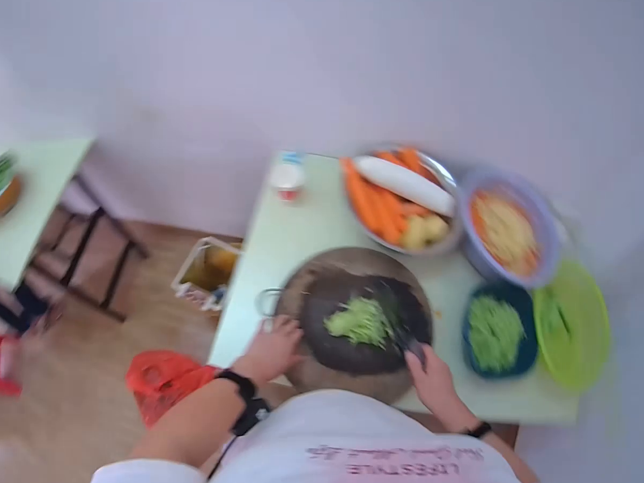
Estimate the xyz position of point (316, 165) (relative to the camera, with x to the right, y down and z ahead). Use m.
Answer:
(-0.009, -0.211, 0.901)

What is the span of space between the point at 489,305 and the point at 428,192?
0.289 meters

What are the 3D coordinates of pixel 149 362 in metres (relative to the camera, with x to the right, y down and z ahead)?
(-0.627, 0.457, 1.045)

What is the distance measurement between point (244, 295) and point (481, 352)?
547 mm

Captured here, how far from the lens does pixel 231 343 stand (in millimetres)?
617

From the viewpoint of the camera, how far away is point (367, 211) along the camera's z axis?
0.723m

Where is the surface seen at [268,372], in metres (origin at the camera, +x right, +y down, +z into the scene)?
(-0.075, 0.199, 0.469)

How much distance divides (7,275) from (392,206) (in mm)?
1471

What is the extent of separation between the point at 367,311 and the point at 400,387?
0.551ft

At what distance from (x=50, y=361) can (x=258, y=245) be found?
1203 mm

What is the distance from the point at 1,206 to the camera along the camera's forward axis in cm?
68.8

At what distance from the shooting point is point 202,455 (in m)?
0.286

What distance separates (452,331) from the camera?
659mm

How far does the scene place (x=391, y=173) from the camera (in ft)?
2.368

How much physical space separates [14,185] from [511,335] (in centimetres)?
150.0

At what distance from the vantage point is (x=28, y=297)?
3.418 ft

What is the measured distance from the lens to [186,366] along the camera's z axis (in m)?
1.091

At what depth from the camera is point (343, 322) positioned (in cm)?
62.8
